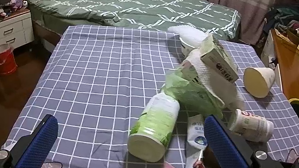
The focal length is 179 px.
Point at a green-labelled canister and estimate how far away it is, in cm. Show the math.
Pixel: (153, 129)
Edges: (137, 120), (172, 134)
Size in the image = sqrt((172 - 137)^2 + (134 - 120)^2) = 38 px
True size: about 4.9 cm
Depth = focal length * true size / size in the image = 179 * 4.9 / 38 = 23.1 cm
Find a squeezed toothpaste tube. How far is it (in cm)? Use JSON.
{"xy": [195, 156], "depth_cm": 21.2}
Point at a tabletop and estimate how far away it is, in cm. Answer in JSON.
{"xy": [101, 74], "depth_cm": 39.7}
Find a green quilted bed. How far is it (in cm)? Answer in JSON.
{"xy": [130, 4], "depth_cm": 160.5}
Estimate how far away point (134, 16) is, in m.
1.301
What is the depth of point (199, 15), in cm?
149.5
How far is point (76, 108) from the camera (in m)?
0.307
